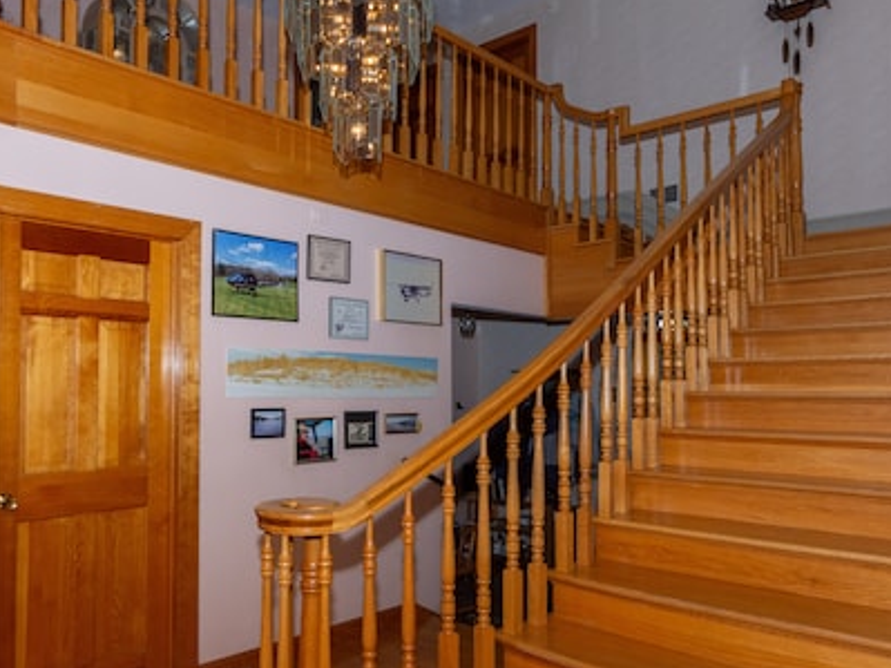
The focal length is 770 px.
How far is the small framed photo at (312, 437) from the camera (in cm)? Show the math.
Opposite edges: (315, 417), (315, 463)
Physical span ≈ 24.6 cm
Span in the image = 463 − 417 = 46 px
Depth = focal length × physical span ÷ span in the image = 770 × 24.6 ÷ 46 = 411.8 cm
